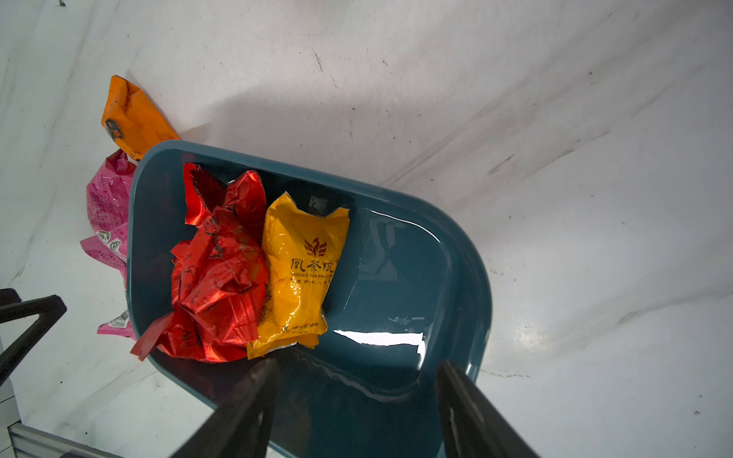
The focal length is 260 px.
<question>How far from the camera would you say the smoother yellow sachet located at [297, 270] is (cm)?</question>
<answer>Close to 15.6 cm.</answer>
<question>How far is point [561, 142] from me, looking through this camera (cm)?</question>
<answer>14.5 cm or so.</answer>
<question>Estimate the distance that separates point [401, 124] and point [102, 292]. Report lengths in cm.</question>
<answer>approx 41.7 cm</answer>
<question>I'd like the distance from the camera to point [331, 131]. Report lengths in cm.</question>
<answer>Roughly 19.2 cm.</answer>
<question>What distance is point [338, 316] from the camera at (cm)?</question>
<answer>Around 20.7 cm.</answer>
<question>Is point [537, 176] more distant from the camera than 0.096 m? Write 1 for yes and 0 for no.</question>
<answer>1</answer>
